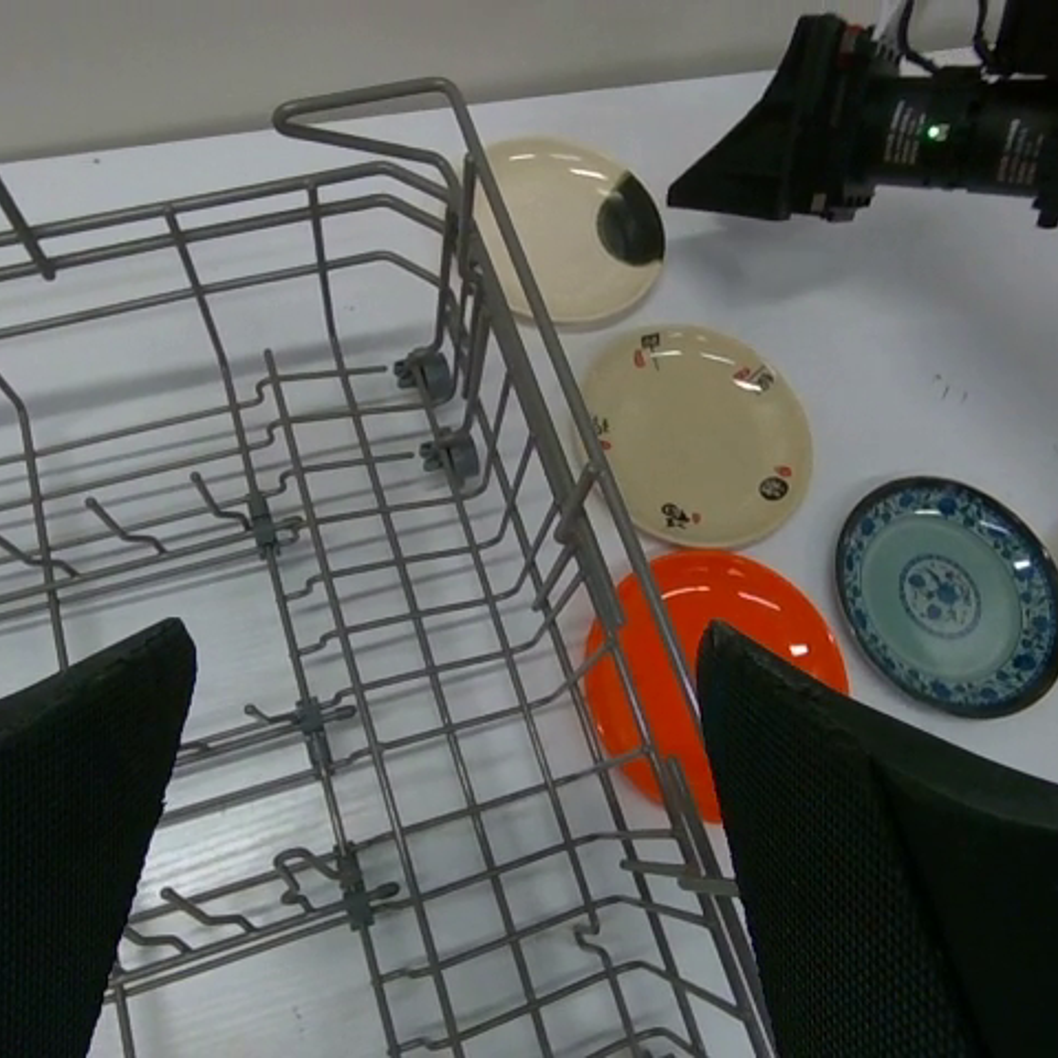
What's the actual width across the blue-and-white plate located at [951, 589]? Report lengths in cm. Digits only.
Answer: 15.0
